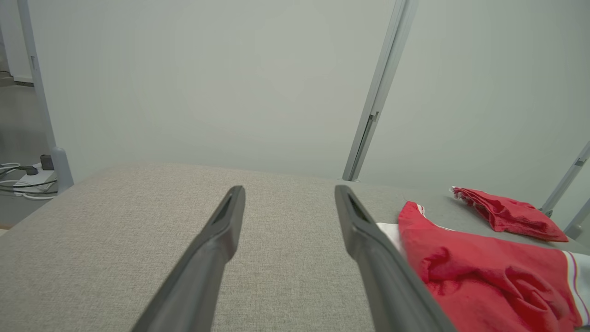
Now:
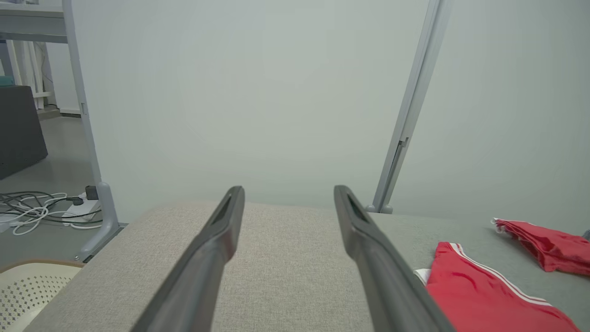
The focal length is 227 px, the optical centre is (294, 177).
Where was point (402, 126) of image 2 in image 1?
[374, 99]
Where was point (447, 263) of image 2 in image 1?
[403, 217]
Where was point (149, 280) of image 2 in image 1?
[94, 227]
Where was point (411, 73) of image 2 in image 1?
[384, 45]
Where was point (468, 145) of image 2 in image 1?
[435, 122]
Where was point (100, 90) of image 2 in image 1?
[52, 42]
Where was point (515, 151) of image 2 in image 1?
[477, 130]
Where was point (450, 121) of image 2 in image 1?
[419, 97]
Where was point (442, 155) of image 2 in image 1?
[410, 131]
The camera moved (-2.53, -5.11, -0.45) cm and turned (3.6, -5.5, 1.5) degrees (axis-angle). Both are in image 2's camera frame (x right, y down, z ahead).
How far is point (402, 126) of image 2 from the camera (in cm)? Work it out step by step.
In image 1: (374, 99)
Lens distortion: small
Corrected for the turn = (374, 99) rotated by (-3.6, 5.5, -1.5) degrees = (396, 110)
Parallax in y = 110 - 126 = -16 px
Pixels from centre = 110 - 177 = -67 px
Depth = (focal length · move down - pixels from centre · move ahead) / parallax = (227 · (-5.11) - (-67) · (-0.45)) / (-16) = (-1159.97 - 30.15) / (-16) = -1190.12 / (-16) = 74.4 cm
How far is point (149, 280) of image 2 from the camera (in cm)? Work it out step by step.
In image 1: (94, 227)
Lens distortion: too large to triangulate
Estimated depth ≈ 29.1 cm
